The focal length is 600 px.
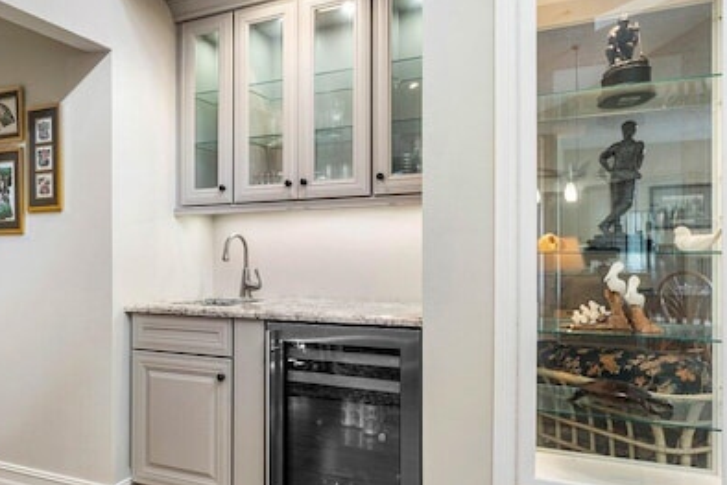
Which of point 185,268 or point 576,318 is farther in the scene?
point 185,268

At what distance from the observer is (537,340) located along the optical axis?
74.0 inches

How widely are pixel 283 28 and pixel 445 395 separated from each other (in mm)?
1845

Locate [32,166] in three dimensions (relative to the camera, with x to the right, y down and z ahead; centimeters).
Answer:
(-163, -37, 283)

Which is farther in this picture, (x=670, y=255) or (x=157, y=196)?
(x=157, y=196)

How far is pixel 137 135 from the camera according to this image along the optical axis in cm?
280

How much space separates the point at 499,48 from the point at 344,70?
0.99 m

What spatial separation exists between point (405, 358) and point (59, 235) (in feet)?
5.74

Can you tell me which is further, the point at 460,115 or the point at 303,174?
the point at 303,174

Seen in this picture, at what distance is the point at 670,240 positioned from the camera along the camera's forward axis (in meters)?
1.89

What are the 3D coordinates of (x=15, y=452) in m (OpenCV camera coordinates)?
(-1.73, 1.05, 2.80)

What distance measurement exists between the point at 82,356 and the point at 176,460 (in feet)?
2.15

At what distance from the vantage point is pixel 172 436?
8.51 ft

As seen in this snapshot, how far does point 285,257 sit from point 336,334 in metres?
0.89

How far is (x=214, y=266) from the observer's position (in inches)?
128

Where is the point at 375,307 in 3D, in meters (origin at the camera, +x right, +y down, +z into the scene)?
(0.05, 0.29, 2.70)

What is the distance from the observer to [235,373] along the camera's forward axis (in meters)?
2.49

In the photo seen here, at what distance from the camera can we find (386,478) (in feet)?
7.42

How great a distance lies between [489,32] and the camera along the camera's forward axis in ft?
6.39

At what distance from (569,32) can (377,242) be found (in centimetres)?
128

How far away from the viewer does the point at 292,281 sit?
122 inches
